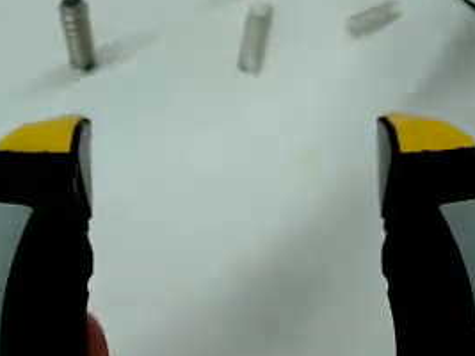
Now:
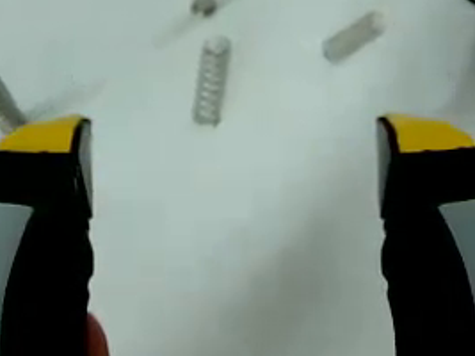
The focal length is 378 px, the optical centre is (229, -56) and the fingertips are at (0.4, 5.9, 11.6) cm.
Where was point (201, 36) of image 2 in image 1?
[248, 3]
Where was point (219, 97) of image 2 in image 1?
[260, 53]
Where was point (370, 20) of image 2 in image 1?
[389, 6]
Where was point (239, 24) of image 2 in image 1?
out of view
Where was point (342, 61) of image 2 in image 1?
[363, 37]
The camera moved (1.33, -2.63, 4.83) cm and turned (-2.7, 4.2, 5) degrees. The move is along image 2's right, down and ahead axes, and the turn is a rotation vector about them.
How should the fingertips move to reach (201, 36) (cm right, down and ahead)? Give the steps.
Match in image 1: (248, 3)
Lens distortion: small
Corrected for the turn = (248, 3) rotated by (2.7, -4.2, -5) degrees = (225, -16)
Parallax in y = -16 - 36 = -52 px
Pixels from centre = -16 - (-56) = 40 px
Depth = (focal length · move down - pixels from centre · move ahead) / parallax = (378 · (-2.63) - 40 · 4.83) / (-52) = (-994.14 - 193.2) / (-52) = -1187.34 / (-52) = 22.8 cm
Right of the camera = (x - centre x) · depth / focal length = (201 - 229) · 22.8 / 378 = -1.7 cm
Down from the camera = (y - centre y) · depth / focal length = (36 - (-56)) · 22.8 / 378 = 5.5 cm
Offset = (right, down, depth) - fingertips = (-1.7, 5.5, 22.8) - (0.4, 5.9, 11.6) = (-2.1, -0.4, 11.2) cm
Would closing now pinch that exact spot? no
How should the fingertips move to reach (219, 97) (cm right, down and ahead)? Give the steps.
Match in image 1: (260, 53)
Lens distortion: too large to triangulate
Depth by eye ≈ 20.0 cm
Right of the camera ≈ -0.5 cm
Down from the camera ≈ 8.6 cm
Offset = (right, down, depth) - fingertips = (-0.5, 8.6, 20.0) - (0.4, 5.9, 11.6) = (-0.9, 2.7, 8.4) cm
Would closing now pinch that exact spot? no
